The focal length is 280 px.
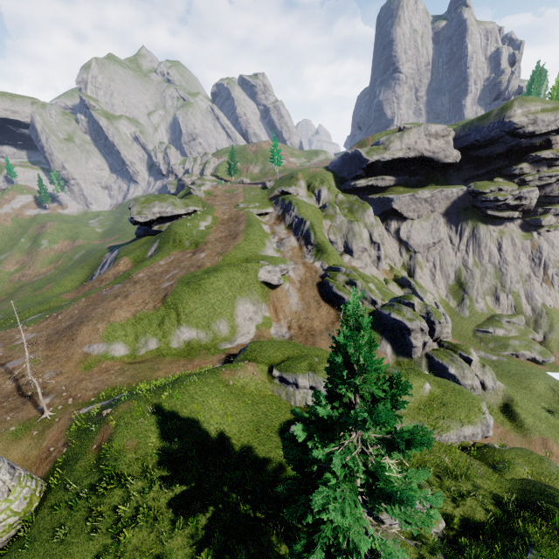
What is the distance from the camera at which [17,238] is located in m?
76.2

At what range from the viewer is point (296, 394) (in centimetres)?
2188

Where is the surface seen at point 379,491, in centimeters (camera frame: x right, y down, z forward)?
(297, 628, 829)

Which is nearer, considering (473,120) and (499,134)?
(499,134)

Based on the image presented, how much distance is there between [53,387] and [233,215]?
38.0 meters

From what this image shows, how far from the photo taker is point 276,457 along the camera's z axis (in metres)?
16.8

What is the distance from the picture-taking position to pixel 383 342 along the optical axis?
32.5 m

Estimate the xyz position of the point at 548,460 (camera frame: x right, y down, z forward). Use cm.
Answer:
(1698, 1146, 1767)

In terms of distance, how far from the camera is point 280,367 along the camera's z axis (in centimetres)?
2273

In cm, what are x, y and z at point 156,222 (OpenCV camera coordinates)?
(-2434, -1135, 5544)

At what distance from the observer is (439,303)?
52562 millimetres

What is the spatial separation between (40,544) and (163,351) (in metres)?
16.7

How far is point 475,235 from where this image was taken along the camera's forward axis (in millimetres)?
59938

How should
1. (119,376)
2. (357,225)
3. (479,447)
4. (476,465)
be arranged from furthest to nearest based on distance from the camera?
(357,225), (119,376), (479,447), (476,465)

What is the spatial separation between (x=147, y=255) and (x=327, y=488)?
46667 millimetres

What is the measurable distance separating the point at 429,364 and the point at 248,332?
20346mm

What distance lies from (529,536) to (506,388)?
21.7 metres

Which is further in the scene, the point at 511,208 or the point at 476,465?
the point at 511,208

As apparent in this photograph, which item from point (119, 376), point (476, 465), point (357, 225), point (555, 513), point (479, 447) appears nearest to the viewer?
point (555, 513)

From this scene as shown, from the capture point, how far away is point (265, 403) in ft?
68.8

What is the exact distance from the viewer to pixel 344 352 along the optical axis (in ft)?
29.1

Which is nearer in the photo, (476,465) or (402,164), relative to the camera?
(476,465)

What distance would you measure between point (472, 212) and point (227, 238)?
52851mm
